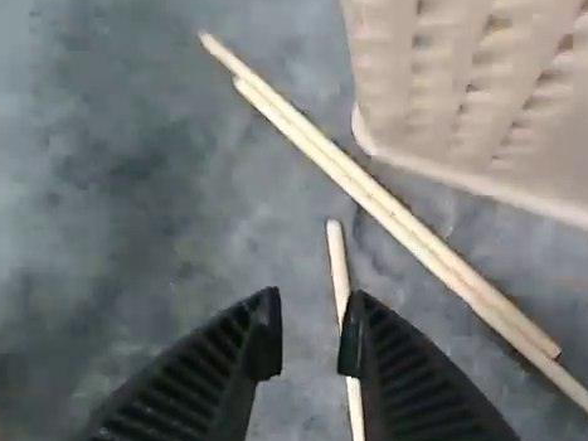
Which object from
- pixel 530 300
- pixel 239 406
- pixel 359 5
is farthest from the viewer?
pixel 530 300

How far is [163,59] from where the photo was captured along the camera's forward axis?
25.7cm

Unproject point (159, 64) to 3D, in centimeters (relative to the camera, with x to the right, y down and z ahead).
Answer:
(-6.0, -7.0, 25.7)

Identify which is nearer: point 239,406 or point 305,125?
point 239,406

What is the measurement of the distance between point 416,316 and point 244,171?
0.090 metres

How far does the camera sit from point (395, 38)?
0.469 ft

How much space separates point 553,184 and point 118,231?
0.170m

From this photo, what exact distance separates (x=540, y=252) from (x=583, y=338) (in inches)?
1.30

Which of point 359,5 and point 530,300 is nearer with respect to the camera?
point 359,5

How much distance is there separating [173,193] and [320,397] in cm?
10.2

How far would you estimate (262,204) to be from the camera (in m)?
0.233

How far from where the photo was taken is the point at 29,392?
0.767 ft

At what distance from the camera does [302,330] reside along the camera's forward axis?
0.721 feet

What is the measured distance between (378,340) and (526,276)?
0.120 meters

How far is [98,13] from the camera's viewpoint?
0.270 m

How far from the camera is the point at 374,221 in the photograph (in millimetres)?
224

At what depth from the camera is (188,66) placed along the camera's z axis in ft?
0.835

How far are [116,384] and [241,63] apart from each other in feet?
0.467

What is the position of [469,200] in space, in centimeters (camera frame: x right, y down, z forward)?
(6.8, -0.8, 22.0)

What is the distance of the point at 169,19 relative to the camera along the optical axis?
263mm

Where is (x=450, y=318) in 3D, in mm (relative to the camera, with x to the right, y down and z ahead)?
(58, 36, 212)

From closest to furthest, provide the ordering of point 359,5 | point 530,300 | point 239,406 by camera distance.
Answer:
1. point 239,406
2. point 359,5
3. point 530,300

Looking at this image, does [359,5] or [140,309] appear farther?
[140,309]
